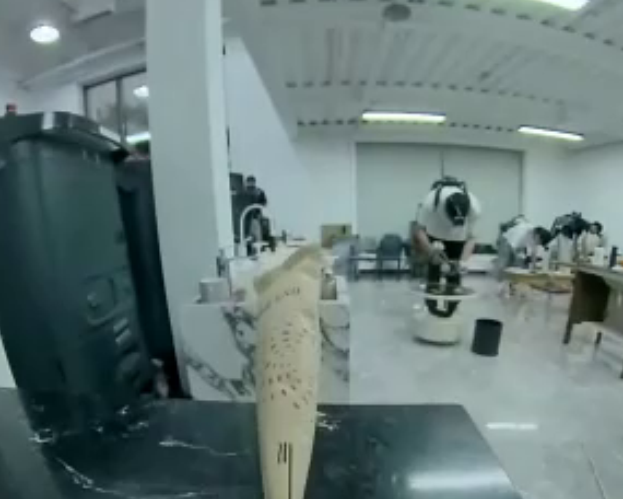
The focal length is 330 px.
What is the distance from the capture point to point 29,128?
646 mm

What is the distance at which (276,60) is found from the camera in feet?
12.174

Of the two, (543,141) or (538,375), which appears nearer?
(538,375)

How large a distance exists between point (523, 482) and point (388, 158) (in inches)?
226.54

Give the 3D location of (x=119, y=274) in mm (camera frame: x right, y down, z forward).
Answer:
(-625, 58, 985)

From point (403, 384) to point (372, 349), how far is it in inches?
25.44

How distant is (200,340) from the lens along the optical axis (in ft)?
2.749

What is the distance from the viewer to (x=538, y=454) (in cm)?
126.0

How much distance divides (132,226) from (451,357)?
2.446 meters

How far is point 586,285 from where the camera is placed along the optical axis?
2622 mm

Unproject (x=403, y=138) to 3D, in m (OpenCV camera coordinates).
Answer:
(1.655, -2.047, 6.087)

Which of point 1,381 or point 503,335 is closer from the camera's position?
point 1,381

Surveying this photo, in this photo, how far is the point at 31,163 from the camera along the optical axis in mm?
665

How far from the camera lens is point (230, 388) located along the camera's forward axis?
85.5 centimetres

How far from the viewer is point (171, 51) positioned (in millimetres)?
1173

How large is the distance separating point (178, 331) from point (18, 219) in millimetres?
758

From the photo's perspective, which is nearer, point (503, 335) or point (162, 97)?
point (162, 97)
